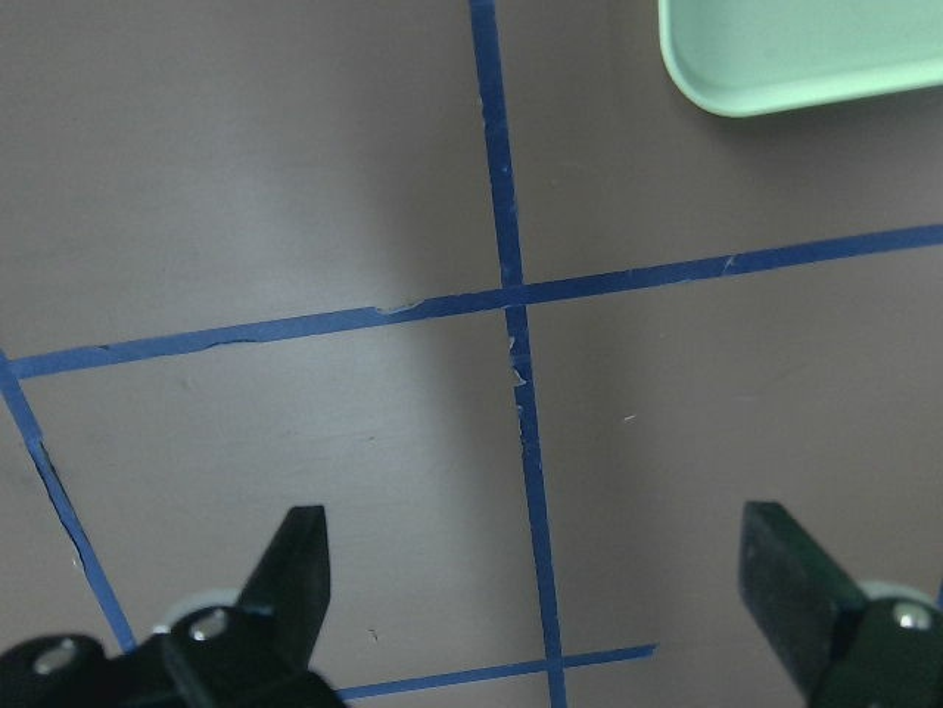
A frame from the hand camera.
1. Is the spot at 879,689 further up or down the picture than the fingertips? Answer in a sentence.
The spot at 879,689 is further down in the picture.
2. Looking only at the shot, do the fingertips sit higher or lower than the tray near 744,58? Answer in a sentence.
In the shot, the fingertips appear lower than the tray near 744,58.
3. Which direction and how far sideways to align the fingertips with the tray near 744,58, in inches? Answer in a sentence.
The lateral move that lines the hand up with the tray near 744,58 is 3.6 inches to the right.
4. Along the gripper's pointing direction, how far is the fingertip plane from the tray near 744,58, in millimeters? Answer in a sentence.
The forward offset of the tray near 744,58 from the gripper's fingertips along the tool axis is 153 millimeters.
